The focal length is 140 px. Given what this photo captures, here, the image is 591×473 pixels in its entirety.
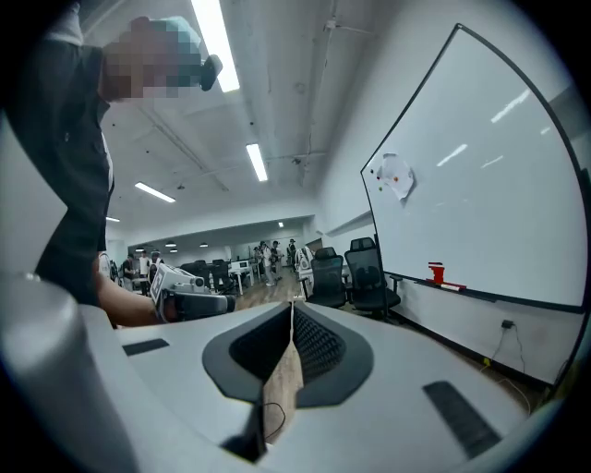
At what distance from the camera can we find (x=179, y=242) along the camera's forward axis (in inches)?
200.71

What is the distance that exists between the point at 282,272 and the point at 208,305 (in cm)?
541.4

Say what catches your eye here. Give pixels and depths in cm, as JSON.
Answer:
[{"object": "paper", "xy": [394, 175], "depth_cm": 74.5}]

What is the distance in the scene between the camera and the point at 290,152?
284.7 cm

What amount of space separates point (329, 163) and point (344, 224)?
1.34 m

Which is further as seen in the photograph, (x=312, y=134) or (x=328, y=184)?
(x=328, y=184)

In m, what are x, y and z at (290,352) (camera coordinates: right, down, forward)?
(-0.073, 1.492, 1.480)

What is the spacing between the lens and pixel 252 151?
209.3 cm

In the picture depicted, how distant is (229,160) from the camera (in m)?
2.86

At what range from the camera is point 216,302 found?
0.18m

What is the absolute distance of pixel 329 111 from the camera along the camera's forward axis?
1707 millimetres

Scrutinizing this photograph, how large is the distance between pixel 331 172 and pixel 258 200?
2.40 m

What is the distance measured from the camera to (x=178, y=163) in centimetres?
252.4

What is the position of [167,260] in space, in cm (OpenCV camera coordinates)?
(-588.7, 117.3, 503.6)

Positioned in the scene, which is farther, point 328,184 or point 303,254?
point 328,184

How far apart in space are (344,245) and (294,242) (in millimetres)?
2506

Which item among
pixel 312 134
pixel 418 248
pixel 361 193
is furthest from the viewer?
pixel 312 134

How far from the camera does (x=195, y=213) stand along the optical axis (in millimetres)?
4064
